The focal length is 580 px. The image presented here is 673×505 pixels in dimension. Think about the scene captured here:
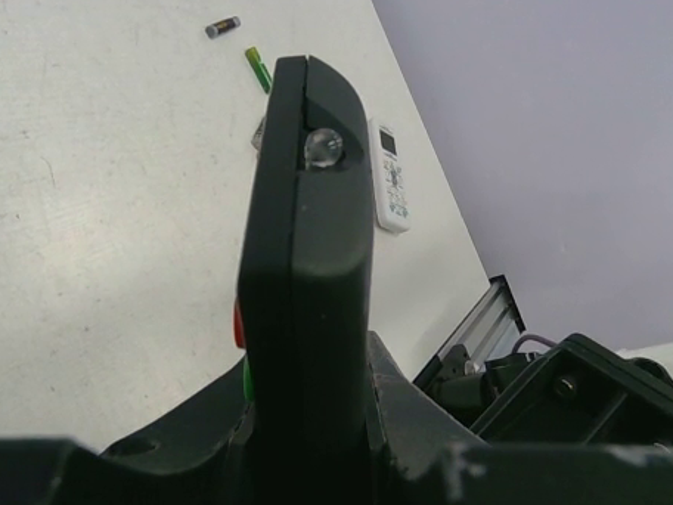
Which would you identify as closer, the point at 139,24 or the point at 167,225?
the point at 167,225

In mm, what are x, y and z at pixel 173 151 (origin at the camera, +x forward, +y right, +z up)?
(433, -120, 74)

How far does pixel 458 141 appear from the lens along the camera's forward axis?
82.7 centimetres

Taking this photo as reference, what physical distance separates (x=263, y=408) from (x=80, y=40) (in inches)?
15.58

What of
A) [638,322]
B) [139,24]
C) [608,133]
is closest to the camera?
[139,24]

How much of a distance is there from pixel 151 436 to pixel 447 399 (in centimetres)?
54.5

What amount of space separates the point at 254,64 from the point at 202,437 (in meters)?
0.504

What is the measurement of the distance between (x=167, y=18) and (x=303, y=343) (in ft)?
1.526

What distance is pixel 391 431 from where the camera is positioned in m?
0.081

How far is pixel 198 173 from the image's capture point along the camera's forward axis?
44.7cm

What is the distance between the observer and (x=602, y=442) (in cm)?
16.0

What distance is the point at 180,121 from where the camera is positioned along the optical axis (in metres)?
0.449

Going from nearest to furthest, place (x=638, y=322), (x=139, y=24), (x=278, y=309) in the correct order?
(x=278, y=309), (x=139, y=24), (x=638, y=322)

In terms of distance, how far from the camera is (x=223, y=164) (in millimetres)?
472

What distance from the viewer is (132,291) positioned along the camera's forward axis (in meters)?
0.371

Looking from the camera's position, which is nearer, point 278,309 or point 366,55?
point 278,309

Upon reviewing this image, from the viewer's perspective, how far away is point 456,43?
0.788m

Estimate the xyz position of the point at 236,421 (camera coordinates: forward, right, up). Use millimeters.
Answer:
(85, -15, -25)

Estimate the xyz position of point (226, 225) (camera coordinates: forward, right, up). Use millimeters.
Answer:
(455, -85, 21)

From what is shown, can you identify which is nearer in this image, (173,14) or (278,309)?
(278,309)

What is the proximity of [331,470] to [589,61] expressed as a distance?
756mm

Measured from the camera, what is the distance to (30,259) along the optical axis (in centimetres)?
32.7

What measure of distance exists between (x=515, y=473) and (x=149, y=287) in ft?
1.230
